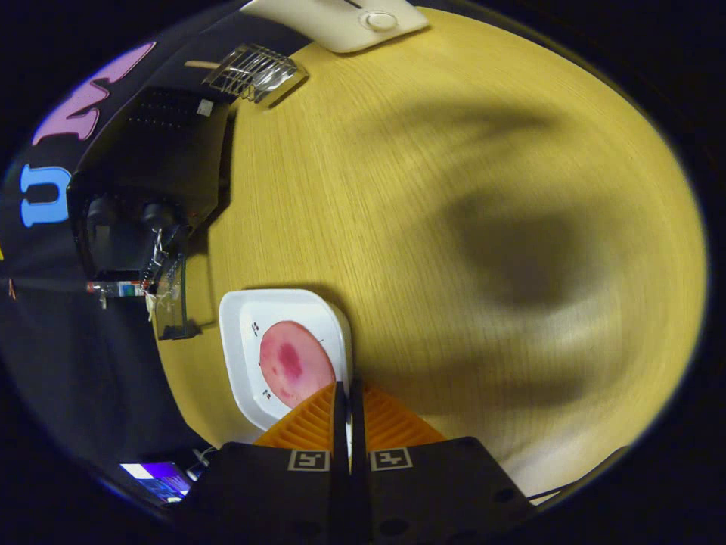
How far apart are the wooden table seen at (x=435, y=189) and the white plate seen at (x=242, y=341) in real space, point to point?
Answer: 9 inches
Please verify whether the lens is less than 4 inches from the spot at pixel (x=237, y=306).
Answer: no
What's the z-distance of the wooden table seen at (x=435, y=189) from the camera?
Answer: 5 inches
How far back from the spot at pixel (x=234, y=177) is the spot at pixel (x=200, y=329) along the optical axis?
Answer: 2 inches
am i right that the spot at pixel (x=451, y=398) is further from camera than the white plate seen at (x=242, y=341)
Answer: no
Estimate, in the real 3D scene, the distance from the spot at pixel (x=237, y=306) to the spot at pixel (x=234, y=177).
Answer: 6 inches
